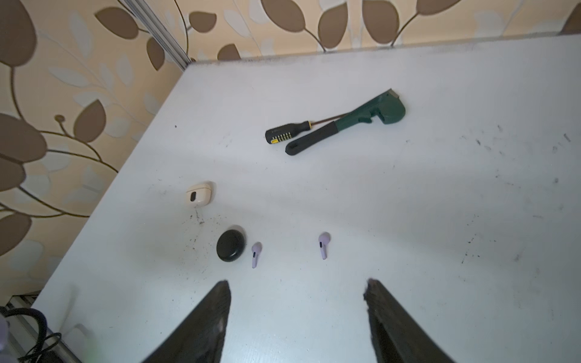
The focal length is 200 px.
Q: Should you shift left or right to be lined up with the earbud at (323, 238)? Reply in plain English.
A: Relative to the gripper, the earbud at (323, 238) is on the right.
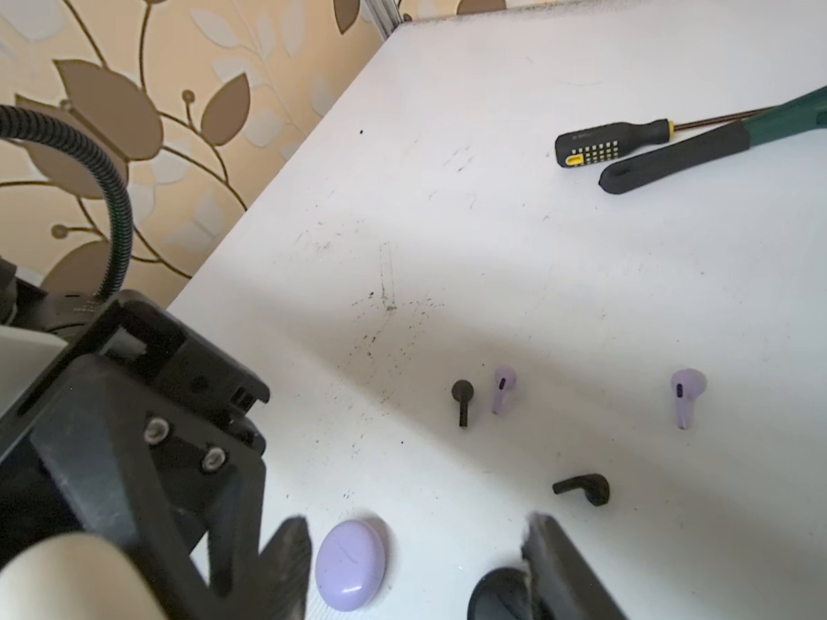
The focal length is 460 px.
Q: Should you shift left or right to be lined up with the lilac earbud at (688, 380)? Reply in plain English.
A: Relative to the gripper, the lilac earbud at (688, 380) is on the right.
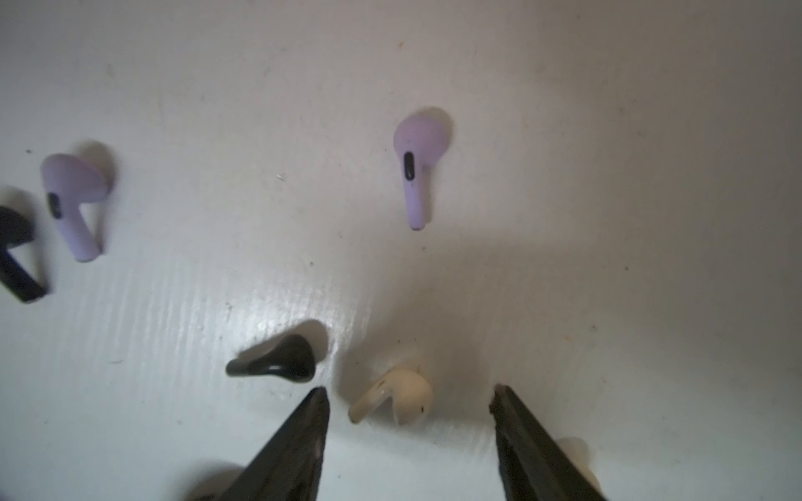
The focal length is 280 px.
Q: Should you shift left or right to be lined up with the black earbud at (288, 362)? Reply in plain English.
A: Relative to the gripper, the black earbud at (288, 362) is on the left.
